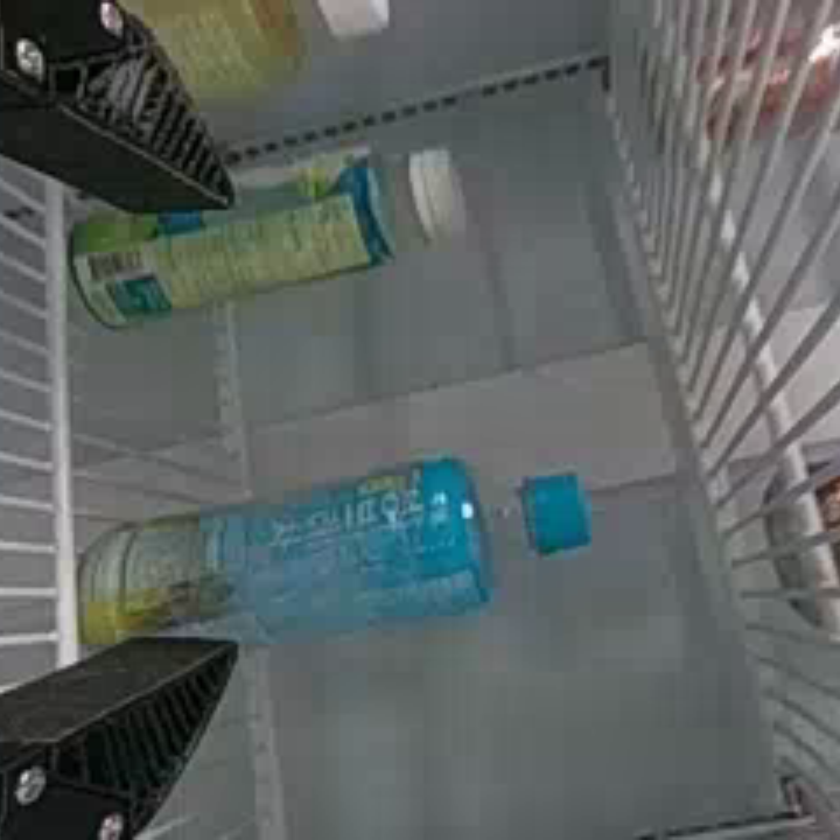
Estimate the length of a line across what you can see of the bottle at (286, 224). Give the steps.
Actual span ~ 17.9 cm
Opposite edges: (73, 275), (458, 184)
Span in pixels = sqrt((458 - 73)**2 + (275 - 184)**2) = 396 px
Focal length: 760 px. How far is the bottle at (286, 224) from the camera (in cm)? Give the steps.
Distance = focal length * actual span / span in pixels = 760 * 17.9 / 396 = 34.4 cm
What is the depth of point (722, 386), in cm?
41.9
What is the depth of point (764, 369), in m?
0.275
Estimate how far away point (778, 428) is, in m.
0.269
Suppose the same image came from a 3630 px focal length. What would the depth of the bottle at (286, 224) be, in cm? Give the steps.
Distance = focal length * actual span / span in pixels = 3630 * 17.9 / 396 = 164.1 cm
